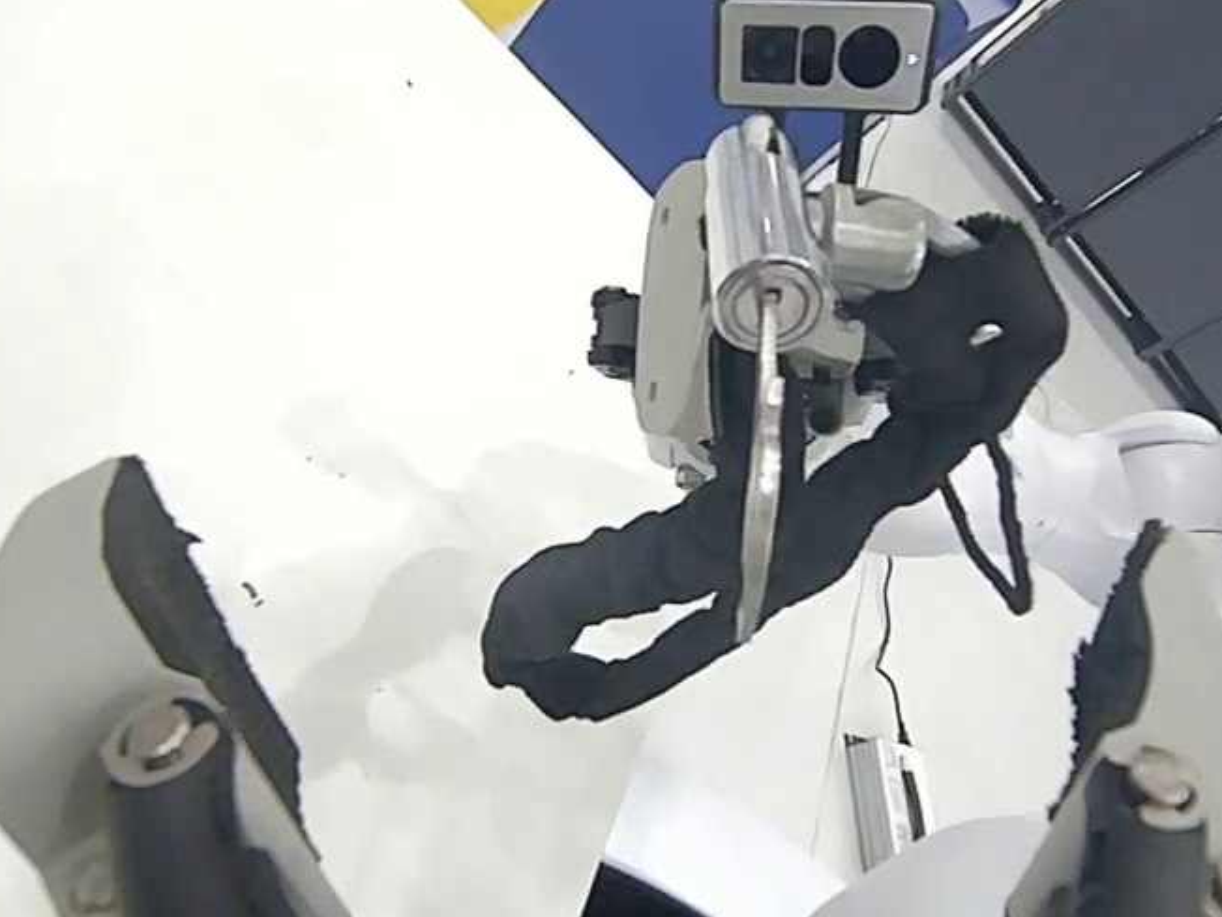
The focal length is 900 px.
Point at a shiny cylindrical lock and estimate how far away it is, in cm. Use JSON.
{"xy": [763, 248], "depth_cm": 15.2}
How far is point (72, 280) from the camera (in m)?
0.39
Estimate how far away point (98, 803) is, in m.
0.08
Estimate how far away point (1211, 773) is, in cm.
8.7
